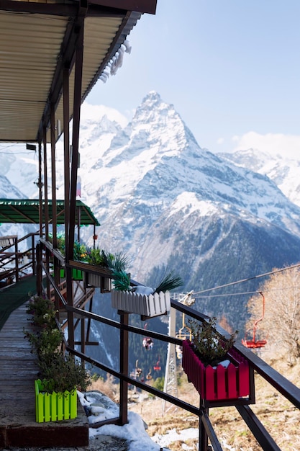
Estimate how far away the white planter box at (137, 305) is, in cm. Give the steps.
Edges: (111, 302), (170, 305)
Actual size ≈ 34.9 cm
Size in the image = √((170 − 111)² + (305 − 302)²) = 59 px
Focal length ≈ 450 px
Depth = focal length × actual size ÷ size in the image = 450 × 34.9 ÷ 59 = 266.2 cm
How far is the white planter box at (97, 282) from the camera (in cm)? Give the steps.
Edges: (83, 279), (111, 286)
Actual size ≈ 22.4 cm
Size in the image = √((111 − 83)² + (286 − 279)²) = 29 px
Depth = focal length × actual size ÷ size in the image = 450 × 22.4 ÷ 29 = 347.6 cm
